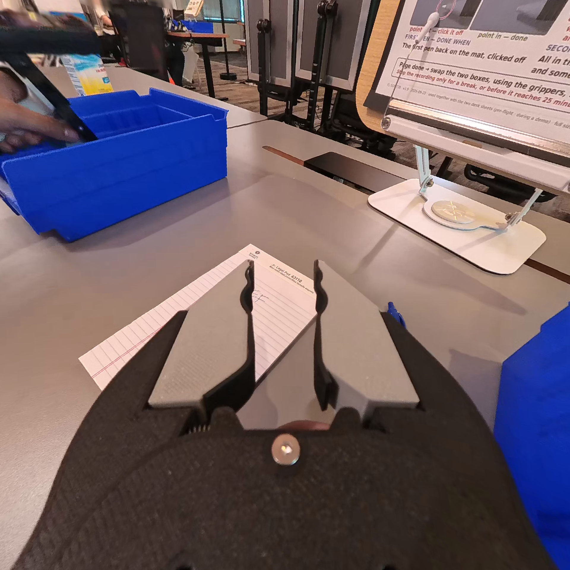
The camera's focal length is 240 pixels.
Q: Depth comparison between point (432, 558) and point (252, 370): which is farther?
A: Point (252, 370).
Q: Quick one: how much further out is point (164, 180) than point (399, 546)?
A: About 12.3 in.
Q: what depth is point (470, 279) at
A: About 11.4 in.
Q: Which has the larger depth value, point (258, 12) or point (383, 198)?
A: Point (258, 12).
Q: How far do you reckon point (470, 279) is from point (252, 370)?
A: About 12.6 in.
